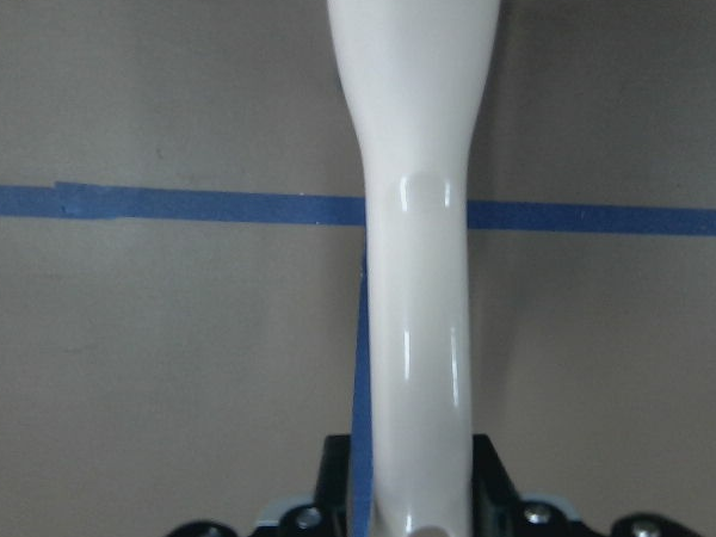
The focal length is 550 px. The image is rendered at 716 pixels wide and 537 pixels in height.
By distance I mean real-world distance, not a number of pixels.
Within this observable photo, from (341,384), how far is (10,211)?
4.80 inches

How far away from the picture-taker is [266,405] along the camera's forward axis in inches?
7.99

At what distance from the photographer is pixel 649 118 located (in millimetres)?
178

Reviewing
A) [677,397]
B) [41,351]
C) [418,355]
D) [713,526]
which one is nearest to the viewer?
[418,355]

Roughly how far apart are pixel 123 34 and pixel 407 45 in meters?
0.091

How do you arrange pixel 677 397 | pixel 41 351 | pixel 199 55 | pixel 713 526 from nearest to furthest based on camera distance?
pixel 199 55 < pixel 41 351 < pixel 677 397 < pixel 713 526

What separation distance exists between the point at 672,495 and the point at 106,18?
0.278 m

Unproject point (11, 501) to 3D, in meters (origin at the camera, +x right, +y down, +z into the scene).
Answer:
(-0.130, 0.087, 0.209)

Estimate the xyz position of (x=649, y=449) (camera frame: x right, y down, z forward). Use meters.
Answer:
(0.121, 0.075, 0.225)

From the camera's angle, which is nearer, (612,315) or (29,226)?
(29,226)

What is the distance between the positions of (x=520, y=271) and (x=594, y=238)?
0.092 ft

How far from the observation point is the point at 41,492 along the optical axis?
0.208 m

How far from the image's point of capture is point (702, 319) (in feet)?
0.676

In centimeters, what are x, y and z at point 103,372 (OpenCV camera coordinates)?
(-8.8, 3.6, 19.4)

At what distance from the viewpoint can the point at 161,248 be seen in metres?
0.180

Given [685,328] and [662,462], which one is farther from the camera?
[662,462]

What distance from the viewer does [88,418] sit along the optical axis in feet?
0.654

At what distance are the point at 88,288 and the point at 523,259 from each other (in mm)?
147

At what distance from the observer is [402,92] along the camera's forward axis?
0.382ft

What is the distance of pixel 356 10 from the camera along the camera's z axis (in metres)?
0.114

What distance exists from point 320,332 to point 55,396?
9.5cm

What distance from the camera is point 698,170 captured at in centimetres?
18.6

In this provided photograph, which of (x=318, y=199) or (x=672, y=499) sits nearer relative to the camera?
(x=318, y=199)
